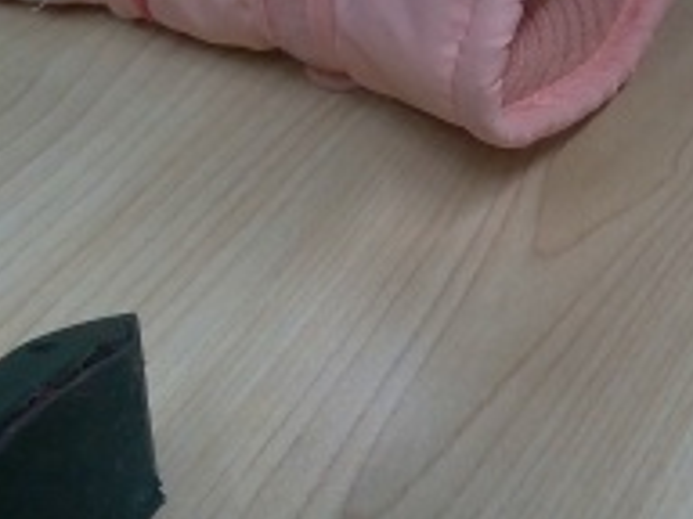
farther item, the surface at (561, 315) vs the surface at (160, 185): The surface at (160, 185)
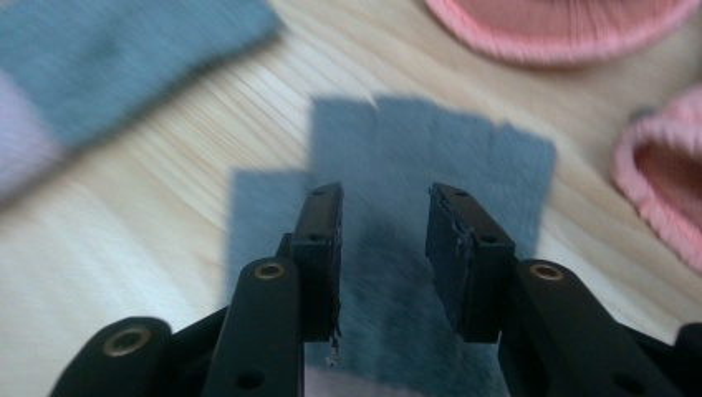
farther item, the surface at (315, 267) vs the surface at (144, 25): The surface at (144, 25)
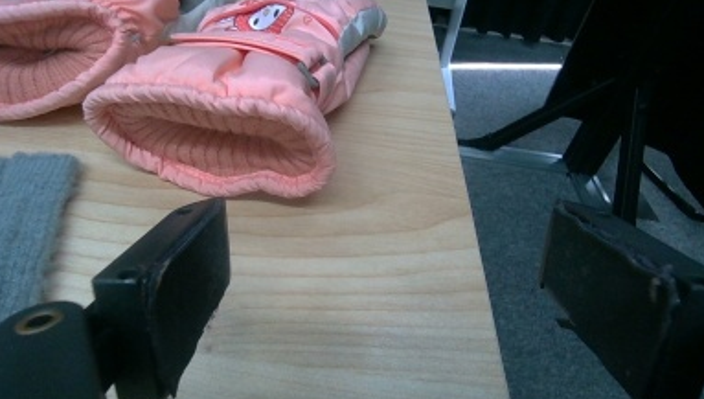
farther item, the surface at (221, 212) vs the surface at (223, 45): The surface at (223, 45)
